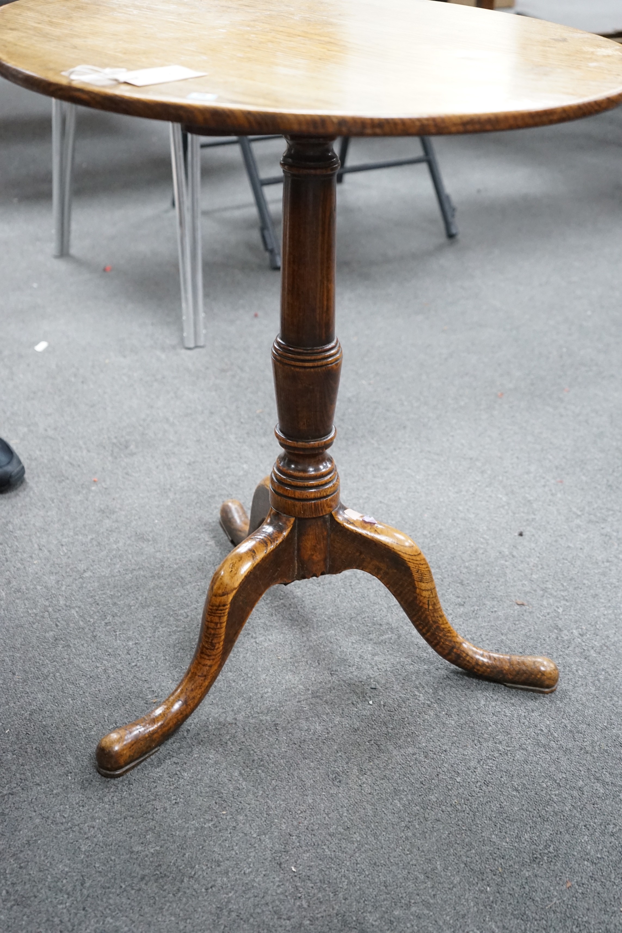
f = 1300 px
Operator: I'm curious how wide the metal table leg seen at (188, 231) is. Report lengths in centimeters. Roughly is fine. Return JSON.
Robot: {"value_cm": 3}
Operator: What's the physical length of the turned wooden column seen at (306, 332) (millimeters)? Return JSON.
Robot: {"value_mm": 370}
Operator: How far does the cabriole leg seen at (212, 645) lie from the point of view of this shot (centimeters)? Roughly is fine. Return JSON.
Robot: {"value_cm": 129}
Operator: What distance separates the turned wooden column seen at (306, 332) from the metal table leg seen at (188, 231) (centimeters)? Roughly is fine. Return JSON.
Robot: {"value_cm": 78}
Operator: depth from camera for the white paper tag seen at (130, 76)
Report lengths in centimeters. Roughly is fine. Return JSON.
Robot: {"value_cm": 109}
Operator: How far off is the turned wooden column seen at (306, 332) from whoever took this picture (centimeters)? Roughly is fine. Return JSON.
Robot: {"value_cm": 126}
